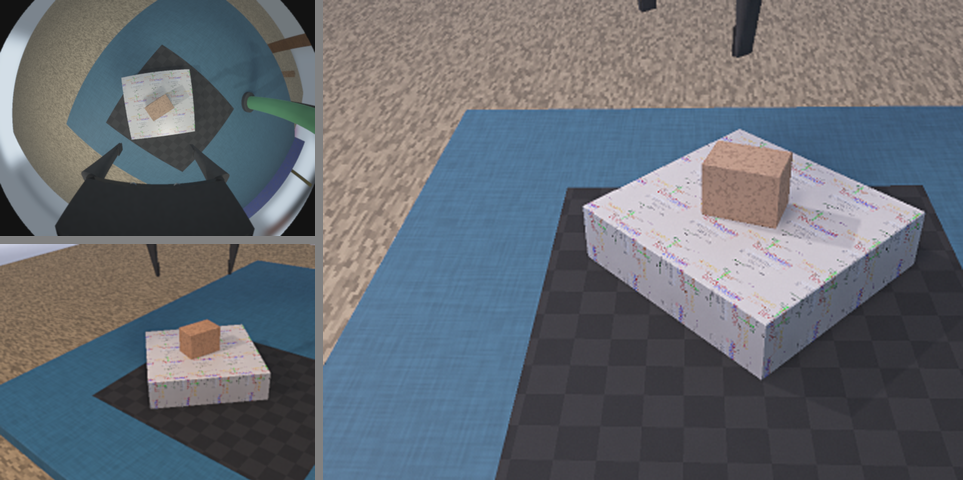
The straight-line distance between pixel [178, 113] and the box at pixel [159, 107] is 8cm.
In camera coordinates, the box at pixel [159, 107] has a depth of 25cm.
Going straight from pixel [201, 141] to pixel [80, 164] covers 200cm.
Pixel [201, 141] has a depth from the camera of 38cm.
The 3D distance between pixel [150, 55] and pixel [236, 45] comes to 39cm.
Looking at pixel [178, 113] and pixel [128, 148], the camera sits closer to pixel [178, 113].
